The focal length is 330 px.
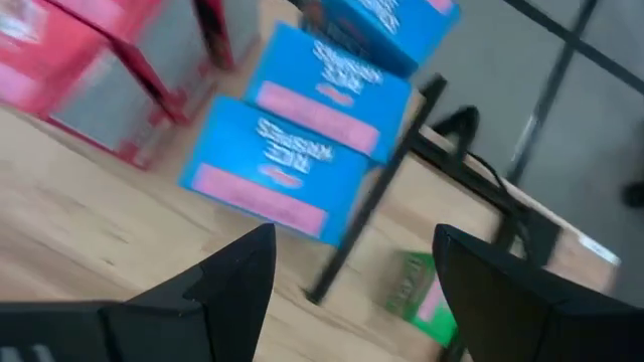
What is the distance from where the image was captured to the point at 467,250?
8.3 cm

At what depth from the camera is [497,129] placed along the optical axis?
134.3 cm

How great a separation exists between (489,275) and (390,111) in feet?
0.312

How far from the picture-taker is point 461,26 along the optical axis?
1386mm

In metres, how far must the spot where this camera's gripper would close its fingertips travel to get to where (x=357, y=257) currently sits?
0.312

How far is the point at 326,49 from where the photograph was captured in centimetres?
14.8

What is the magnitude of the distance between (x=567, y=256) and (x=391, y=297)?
296 millimetres

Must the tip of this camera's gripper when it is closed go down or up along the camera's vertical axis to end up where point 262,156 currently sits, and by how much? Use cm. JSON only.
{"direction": "up", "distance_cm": 3.0}

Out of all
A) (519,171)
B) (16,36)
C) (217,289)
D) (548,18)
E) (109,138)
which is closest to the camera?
(217,289)

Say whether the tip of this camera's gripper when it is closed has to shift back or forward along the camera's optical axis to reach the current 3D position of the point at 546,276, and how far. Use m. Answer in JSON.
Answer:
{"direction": "back", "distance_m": 0.041}

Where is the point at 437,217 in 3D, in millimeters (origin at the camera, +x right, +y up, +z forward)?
(149, -47, 438)

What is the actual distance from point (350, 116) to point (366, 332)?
0.332 metres

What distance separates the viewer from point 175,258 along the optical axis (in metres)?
0.370

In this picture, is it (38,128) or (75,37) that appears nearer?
(75,37)

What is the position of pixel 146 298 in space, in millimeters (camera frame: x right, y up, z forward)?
(-33, -21, 59)

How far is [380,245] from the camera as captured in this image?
418mm

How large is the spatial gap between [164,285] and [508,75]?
1631 millimetres

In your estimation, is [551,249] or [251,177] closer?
[251,177]

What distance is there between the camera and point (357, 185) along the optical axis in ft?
0.483

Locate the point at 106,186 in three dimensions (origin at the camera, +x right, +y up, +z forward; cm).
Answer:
(-25.2, -0.4, 36.8)

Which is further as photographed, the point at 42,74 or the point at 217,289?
the point at 42,74

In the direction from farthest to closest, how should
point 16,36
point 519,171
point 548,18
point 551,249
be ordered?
point 548,18
point 519,171
point 551,249
point 16,36

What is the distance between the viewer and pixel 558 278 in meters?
0.068

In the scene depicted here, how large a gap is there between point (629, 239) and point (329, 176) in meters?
1.809

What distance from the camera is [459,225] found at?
1.453 ft

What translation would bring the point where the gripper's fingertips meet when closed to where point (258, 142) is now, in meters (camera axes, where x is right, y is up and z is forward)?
(-0.040, 0.036, 0.028)

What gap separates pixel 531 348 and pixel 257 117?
0.395 ft
